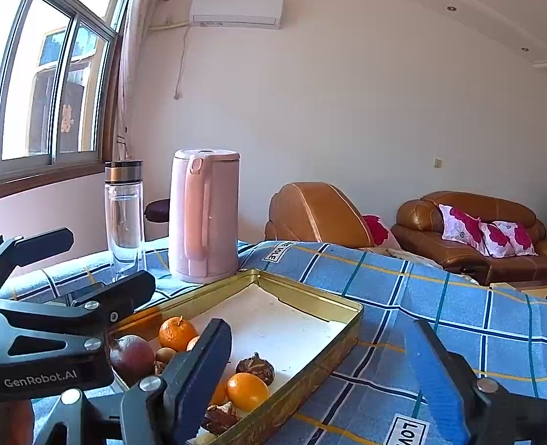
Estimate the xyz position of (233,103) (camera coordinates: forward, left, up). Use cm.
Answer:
(243.4, 36.5, 102.8)

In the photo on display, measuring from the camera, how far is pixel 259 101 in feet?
8.02

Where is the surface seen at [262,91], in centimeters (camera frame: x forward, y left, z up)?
(242.3, 12.6, 112.9)

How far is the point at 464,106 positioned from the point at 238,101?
2.30m

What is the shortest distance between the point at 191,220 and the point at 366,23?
2.83 m

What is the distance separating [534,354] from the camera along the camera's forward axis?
265mm

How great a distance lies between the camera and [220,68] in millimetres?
2345

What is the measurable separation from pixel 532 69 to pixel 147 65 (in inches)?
176.69

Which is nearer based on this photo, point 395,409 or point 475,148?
point 395,409

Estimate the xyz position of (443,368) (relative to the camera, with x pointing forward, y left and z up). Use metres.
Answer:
(0.079, -0.055, -0.049)

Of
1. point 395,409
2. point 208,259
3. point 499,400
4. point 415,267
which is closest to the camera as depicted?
point 499,400

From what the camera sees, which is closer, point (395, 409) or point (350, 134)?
point (395, 409)

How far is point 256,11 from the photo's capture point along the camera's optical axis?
2.09 meters

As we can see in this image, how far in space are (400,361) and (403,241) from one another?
7.346 ft

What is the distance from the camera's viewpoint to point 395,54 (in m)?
2.39

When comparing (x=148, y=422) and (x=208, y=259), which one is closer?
(x=148, y=422)

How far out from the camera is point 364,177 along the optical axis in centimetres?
263.8

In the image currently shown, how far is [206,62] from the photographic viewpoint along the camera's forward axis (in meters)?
2.32

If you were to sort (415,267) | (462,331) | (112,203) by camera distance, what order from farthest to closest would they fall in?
(415,267) → (112,203) → (462,331)

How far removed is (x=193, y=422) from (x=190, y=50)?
2.81 m

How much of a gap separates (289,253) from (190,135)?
7.276ft

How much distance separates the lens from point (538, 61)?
2.23m

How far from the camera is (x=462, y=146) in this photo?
8.570 feet
